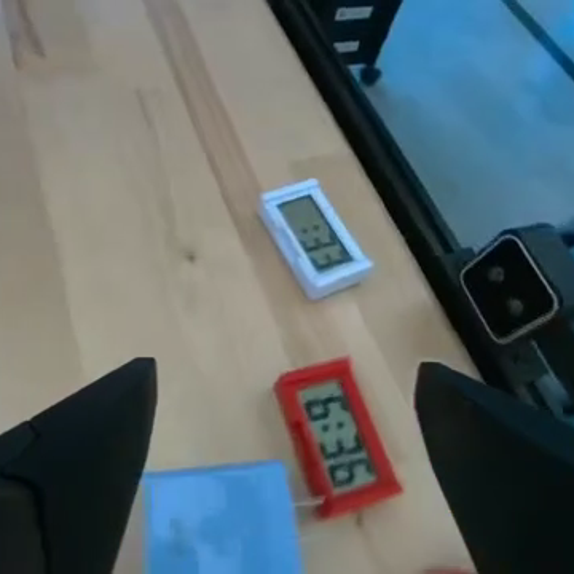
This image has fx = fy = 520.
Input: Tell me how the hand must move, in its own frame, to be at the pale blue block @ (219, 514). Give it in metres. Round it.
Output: Left by 0.02 meters, down by 0.09 meters, forward by 0.05 meters.
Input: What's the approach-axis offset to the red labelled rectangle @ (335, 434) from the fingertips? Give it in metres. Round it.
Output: 0.09 meters.
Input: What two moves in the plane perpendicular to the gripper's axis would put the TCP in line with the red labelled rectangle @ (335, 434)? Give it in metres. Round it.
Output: Right by 0.03 meters, down by 0.08 meters.
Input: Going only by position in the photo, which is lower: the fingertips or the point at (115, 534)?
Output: The point at (115, 534).
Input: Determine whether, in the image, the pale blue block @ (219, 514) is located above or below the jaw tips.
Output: Below.
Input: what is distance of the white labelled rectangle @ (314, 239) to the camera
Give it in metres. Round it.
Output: 0.27 meters.
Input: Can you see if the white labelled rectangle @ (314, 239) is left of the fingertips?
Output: No.
